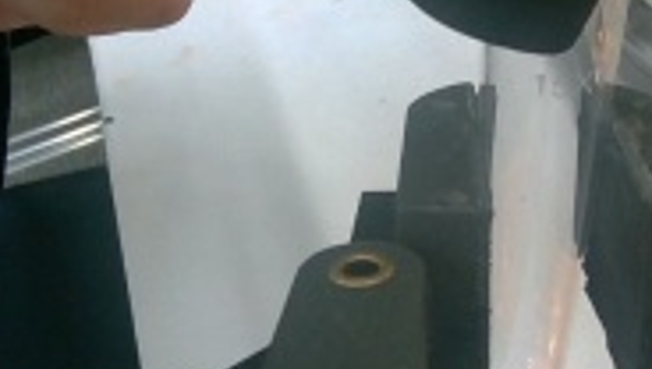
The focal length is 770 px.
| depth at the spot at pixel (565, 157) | 8.5 centimetres |
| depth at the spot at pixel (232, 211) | 27.4 centimetres |
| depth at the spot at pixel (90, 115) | 137.9 centimetres |
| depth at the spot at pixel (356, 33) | 31.8 centimetres |
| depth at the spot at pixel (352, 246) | 7.9 centimetres |
